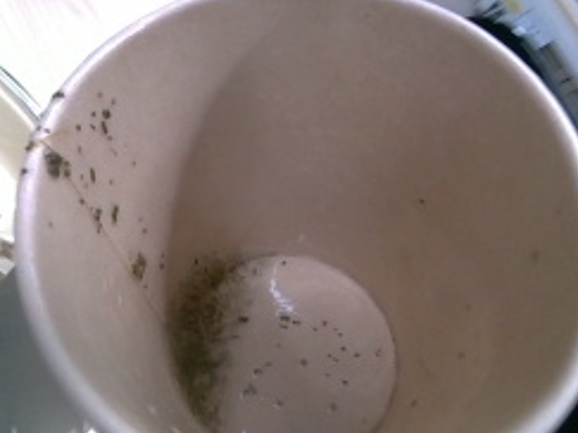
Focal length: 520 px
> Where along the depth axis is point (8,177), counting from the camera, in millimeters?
The depth is 174mm.
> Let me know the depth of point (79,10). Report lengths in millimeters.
Close to 365mm.
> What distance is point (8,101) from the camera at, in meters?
Roughly 0.163m.
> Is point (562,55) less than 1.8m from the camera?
Yes
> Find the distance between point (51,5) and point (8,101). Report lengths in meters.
I get 0.230m.
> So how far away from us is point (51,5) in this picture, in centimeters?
About 34.9cm.
